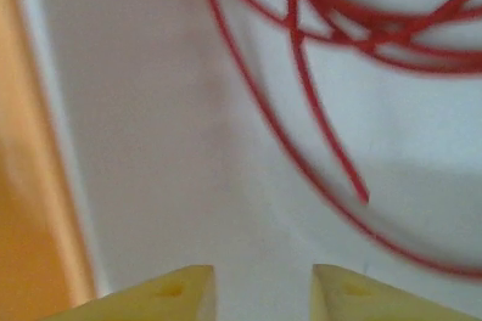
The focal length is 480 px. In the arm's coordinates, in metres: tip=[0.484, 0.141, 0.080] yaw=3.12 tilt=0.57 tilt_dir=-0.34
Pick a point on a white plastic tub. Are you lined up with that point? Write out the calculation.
White plastic tub: pixel (181, 179)
Spot straight below the gripper: (369, 179)
Gap right in the picture ≈ -0.044 m
Gap up in the picture ≈ 0.003 m
Picture right, in the arm's axes = (cos(yaw), sin(yaw)) = (cos(3.12), sin(3.12)) = (-1.000, 0.022)
Picture up, in the arm's axes = (-sin(yaw), cos(yaw)) = (-0.022, -1.000)
Move = gap right * picture right + gap up * picture up = -0.044 * (-1.000, 0.022) + 0.003 * (-0.022, -1.000) = (0.044, -0.004) m
Target = tip + move = (0.484, 0.141) + (0.044, -0.004) = (0.528, 0.137) m
Distance to move = sqrt(0.044^2 + (-0.004)^2) = 0.044 m
Lined up (within 0.02 m)? 0.044 >= 0.02, so no
